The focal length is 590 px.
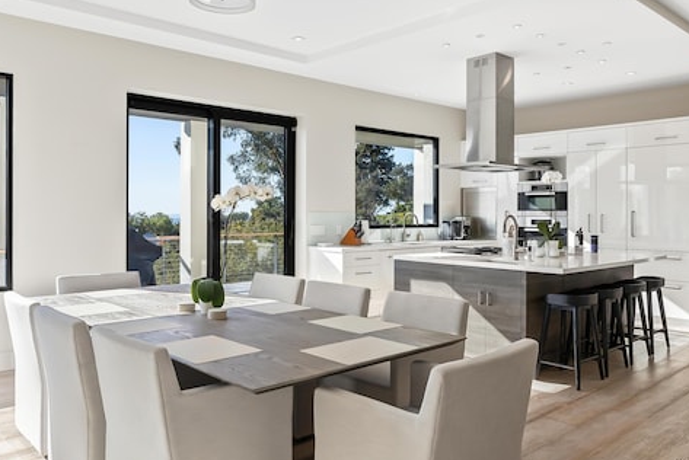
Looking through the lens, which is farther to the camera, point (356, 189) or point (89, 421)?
point (356, 189)

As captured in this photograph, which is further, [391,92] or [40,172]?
[391,92]

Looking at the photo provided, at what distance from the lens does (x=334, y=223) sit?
6.57 meters

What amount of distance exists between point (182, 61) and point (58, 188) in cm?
157

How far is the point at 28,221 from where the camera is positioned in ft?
14.5

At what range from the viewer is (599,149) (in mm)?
6603

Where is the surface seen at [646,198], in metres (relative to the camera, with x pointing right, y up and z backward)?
(3.24, 0.34, -6.23)

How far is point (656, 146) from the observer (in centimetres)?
616

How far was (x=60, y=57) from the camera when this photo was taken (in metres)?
4.58

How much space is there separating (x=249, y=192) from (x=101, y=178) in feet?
8.02

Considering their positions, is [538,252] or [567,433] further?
[538,252]

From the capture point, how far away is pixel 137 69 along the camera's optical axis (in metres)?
5.01

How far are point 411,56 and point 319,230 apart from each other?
2.11 metres

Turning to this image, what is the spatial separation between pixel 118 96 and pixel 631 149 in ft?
17.1

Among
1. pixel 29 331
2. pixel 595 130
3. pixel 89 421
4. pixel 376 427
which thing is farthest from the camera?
pixel 595 130

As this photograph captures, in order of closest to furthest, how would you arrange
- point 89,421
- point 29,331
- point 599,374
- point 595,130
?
1. point 89,421
2. point 29,331
3. point 599,374
4. point 595,130

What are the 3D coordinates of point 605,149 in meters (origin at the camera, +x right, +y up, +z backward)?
(2.94, 0.91, -6.56)

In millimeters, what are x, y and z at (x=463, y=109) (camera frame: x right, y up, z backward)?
(1657, 1664, -8106)

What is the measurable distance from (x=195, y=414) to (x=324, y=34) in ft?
12.6

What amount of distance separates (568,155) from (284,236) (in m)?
3.45

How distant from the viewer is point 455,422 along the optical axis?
64.0 inches

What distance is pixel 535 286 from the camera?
4247 millimetres

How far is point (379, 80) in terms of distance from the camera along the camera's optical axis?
21.0 feet
